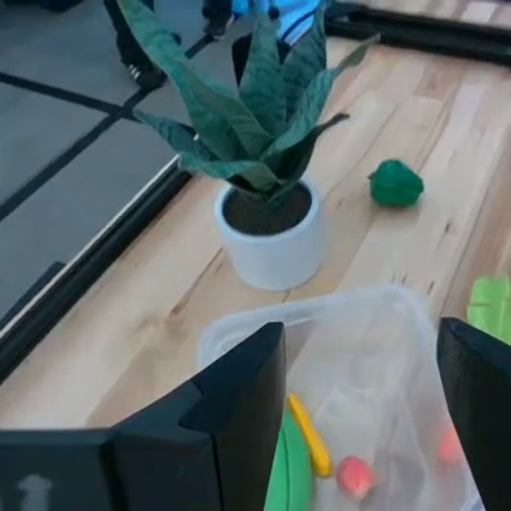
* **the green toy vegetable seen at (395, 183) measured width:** 52 millimetres.
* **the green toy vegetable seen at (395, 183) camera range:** 471 millimetres.
